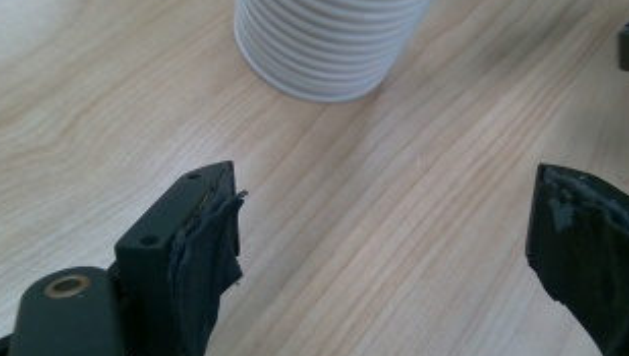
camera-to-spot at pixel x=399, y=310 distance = 15.7 cm
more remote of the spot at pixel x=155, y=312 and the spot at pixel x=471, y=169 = the spot at pixel x=471, y=169
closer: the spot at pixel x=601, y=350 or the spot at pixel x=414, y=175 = the spot at pixel x=601, y=350
